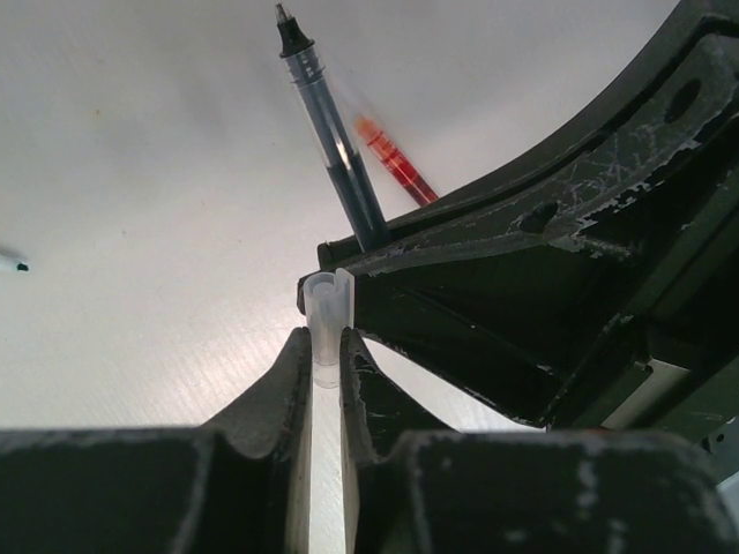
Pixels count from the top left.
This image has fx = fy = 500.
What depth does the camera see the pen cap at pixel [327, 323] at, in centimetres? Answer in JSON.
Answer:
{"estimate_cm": 14.2}
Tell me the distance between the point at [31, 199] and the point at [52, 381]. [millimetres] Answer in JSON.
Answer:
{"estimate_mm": 83}
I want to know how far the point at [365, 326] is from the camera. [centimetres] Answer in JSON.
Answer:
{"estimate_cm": 15.5}
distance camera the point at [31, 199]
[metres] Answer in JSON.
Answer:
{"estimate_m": 0.192}
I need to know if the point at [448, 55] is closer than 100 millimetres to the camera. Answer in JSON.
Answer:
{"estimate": false}
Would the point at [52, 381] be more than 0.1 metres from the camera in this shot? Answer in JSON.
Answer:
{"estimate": true}
